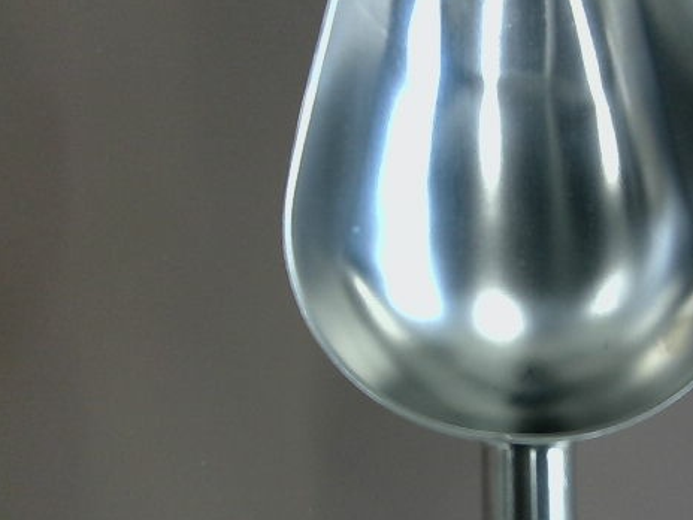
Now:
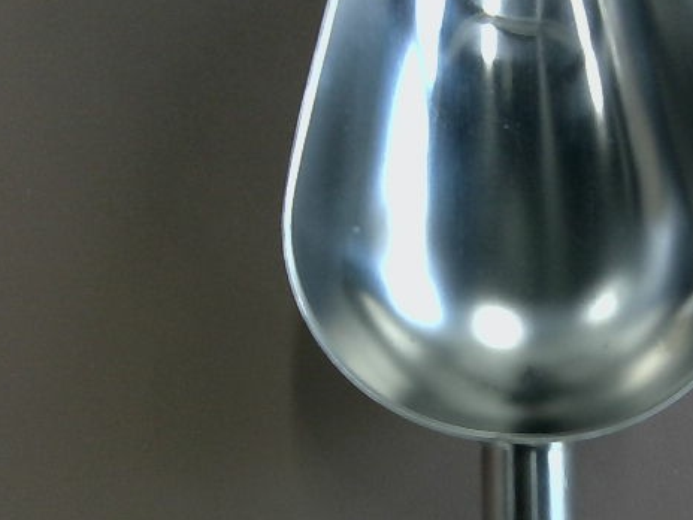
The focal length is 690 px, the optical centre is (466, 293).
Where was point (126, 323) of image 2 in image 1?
[214, 359]
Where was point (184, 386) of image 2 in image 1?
[253, 395]
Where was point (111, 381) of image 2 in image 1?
[207, 394]
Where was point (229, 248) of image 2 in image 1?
[274, 310]
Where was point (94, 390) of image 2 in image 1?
[198, 400]
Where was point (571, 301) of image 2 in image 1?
moved
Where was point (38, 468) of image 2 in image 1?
[167, 447]
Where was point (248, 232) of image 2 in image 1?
[285, 300]
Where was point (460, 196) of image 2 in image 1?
moved
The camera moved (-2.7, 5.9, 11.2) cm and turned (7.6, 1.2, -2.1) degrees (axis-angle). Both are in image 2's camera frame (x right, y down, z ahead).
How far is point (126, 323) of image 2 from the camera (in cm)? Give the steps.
Match in image 1: (214, 359)
Lens distortion: small
Corrected for the turn = (214, 359) rotated by (-7.6, -1.2, 2.1) degrees = (188, 444)
Disparity in y = 444 − 323 = 121 px
Pixels from centre = 444 − 293 = 151 px
Depth = (focal length × move down − pixels from centre × move ahead) / disparity = (690 × 5.9 − 151 × 11.2) / 121 = (4071 − 1691.2) / 121 = 2379.8 / 121 = 19.7 cm
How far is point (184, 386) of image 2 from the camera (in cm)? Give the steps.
Match in image 1: (253, 395)
Lens distortion: small
Corrected for the turn = (253, 395) rotated by (-7.6, -1.2, 2.1) degrees = (225, 483)
Disparity in y = 483 − 386 = 97 px
Pixels from centre = 483 − 293 = 190 px
Depth = (focal length × move down − pixels from centre × move ahead) / disparity = (690 × 5.9 − 190 × 11.2) / 97 = (4071 − 2128) / 97 = 1943 / 97 = 20.0 cm
